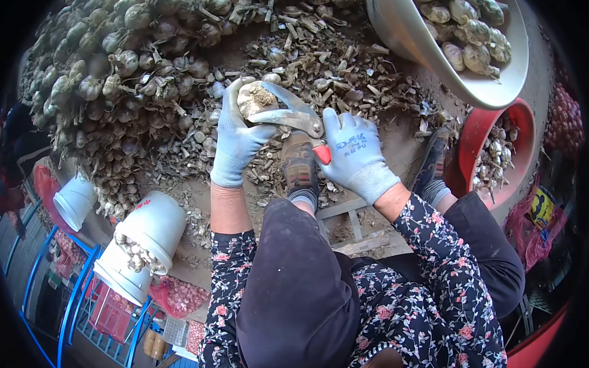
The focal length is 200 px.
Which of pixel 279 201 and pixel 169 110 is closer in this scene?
pixel 279 201

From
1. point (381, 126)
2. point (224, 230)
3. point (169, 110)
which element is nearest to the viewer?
point (224, 230)

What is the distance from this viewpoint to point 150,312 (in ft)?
7.411

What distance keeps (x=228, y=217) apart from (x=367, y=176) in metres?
0.216

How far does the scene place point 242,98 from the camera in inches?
9.20

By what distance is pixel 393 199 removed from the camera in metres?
0.253

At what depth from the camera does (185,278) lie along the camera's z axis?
3.504 feet

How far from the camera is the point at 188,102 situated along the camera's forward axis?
41.2 centimetres

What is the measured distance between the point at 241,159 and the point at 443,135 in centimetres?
49.3

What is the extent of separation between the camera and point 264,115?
0.797 ft

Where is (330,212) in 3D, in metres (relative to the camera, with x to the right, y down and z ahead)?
(0.112, 0.087, 0.590)

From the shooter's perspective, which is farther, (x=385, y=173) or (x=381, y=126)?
(x=381, y=126)

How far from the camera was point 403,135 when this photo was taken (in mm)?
452

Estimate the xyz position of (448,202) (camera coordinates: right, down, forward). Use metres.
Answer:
(0.390, 0.043, 0.380)

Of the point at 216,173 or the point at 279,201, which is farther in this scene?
the point at 279,201

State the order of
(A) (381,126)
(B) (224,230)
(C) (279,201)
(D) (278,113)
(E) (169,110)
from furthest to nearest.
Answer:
(A) (381,126) → (E) (169,110) → (C) (279,201) → (B) (224,230) → (D) (278,113)

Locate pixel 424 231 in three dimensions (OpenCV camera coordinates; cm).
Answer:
(19.2, 6.8, 23.6)

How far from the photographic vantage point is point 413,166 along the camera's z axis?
500 millimetres

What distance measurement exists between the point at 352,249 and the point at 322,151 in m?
0.285

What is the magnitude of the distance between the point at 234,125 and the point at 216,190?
0.102m

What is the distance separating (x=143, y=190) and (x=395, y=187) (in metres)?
0.850

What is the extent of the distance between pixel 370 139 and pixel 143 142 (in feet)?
2.022

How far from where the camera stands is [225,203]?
0.281 meters
